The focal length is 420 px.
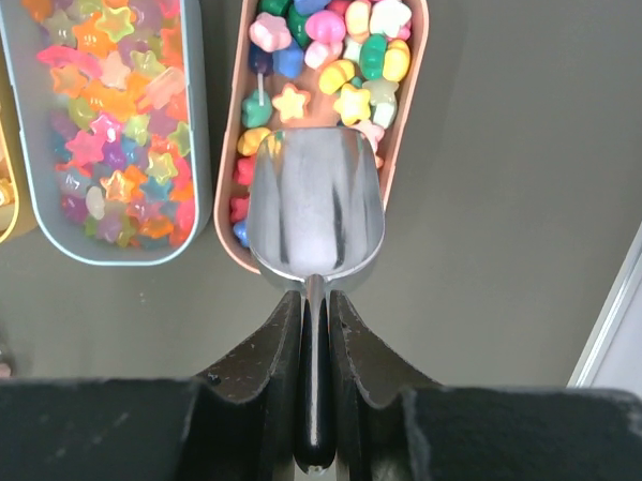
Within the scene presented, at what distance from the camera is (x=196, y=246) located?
12.06 inches

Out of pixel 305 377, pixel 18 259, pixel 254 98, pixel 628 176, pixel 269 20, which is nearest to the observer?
pixel 305 377

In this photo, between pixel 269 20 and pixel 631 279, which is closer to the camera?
pixel 269 20

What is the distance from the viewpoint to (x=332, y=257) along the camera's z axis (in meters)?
0.151

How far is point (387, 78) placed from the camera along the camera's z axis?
9.61 inches

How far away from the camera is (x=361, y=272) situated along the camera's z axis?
154mm

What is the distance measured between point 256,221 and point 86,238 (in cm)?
17.8

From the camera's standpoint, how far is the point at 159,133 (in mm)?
265

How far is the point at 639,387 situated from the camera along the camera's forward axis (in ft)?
1.093

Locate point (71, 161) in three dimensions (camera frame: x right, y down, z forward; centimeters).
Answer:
(-16.0, -5.1, 27.0)

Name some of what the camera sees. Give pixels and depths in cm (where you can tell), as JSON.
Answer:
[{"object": "candies", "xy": [326, 48], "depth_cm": 24.4}, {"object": "shiny metal scoop", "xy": [317, 212]}]

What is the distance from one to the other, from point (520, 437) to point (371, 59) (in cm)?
24.0

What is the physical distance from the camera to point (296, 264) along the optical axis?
151 millimetres

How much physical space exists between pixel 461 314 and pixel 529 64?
18.1cm

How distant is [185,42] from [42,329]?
247mm

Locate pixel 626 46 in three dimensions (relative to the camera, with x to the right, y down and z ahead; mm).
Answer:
(199, -126, 267)

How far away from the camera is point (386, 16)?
23.1 centimetres

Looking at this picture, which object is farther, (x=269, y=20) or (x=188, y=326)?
(x=188, y=326)
